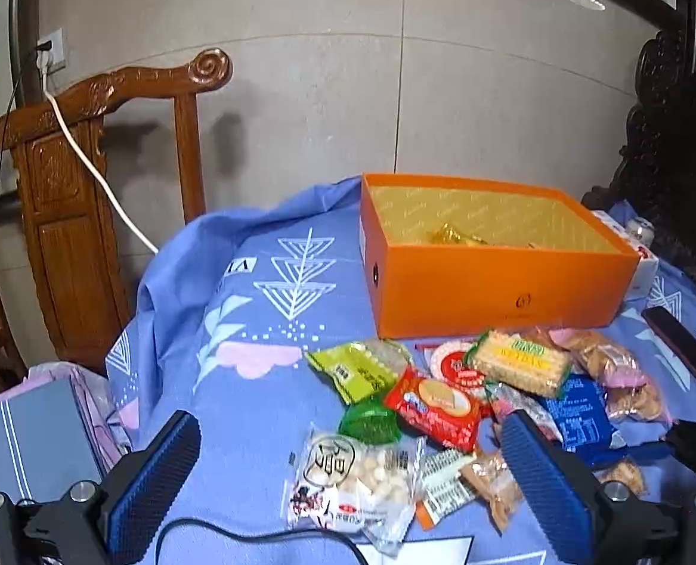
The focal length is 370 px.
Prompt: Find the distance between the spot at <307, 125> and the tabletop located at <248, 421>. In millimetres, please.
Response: roughly 485 millimetres

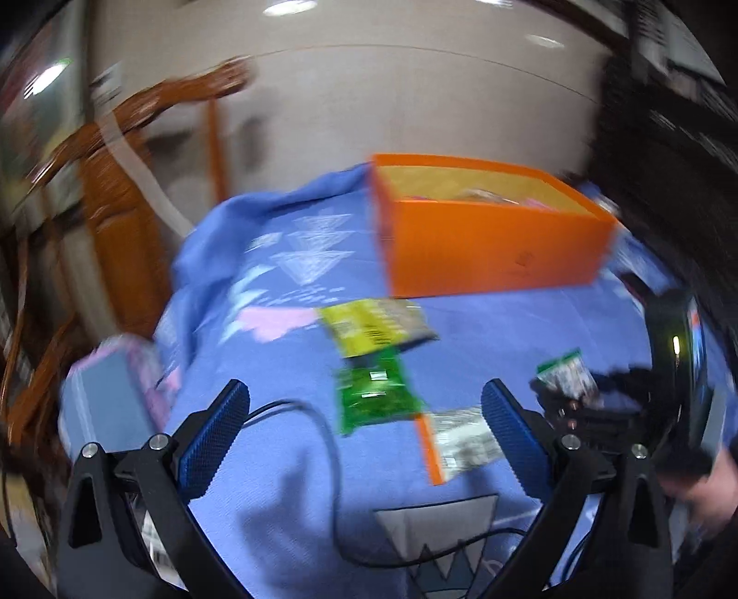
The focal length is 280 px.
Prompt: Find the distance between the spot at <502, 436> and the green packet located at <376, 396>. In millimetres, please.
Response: roughly 122 millimetres

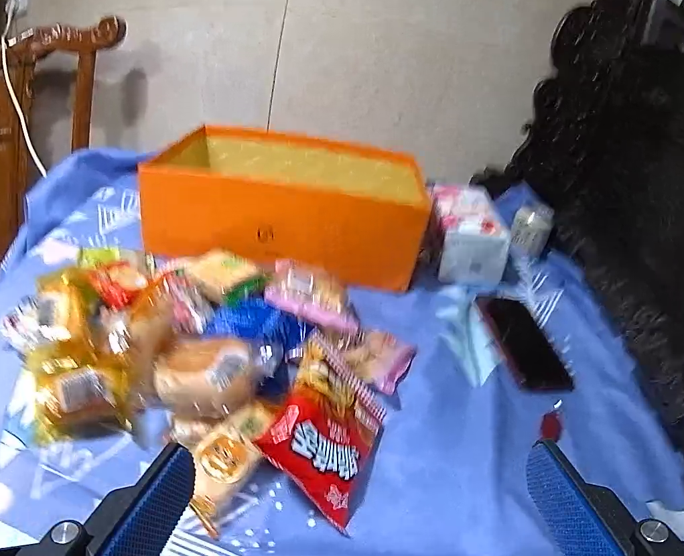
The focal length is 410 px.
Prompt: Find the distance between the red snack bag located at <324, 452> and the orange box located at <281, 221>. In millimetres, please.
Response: roughly 269 millimetres

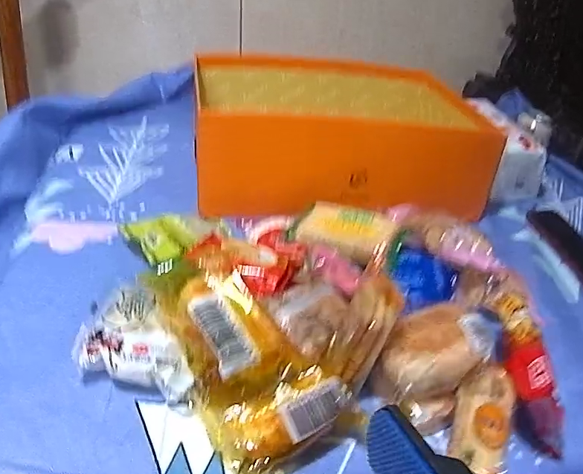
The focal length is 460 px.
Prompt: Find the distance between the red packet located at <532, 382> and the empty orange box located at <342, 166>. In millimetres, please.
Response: roughly 264 millimetres

